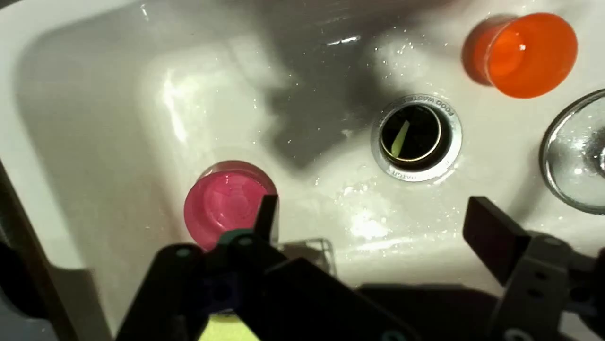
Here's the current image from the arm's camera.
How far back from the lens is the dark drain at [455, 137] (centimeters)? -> about 44.1cm
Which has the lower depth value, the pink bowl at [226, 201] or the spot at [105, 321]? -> the spot at [105, 321]
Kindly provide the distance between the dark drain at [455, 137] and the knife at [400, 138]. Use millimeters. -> about 67mm
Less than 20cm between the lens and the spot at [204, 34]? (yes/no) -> no
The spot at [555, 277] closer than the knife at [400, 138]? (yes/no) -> yes
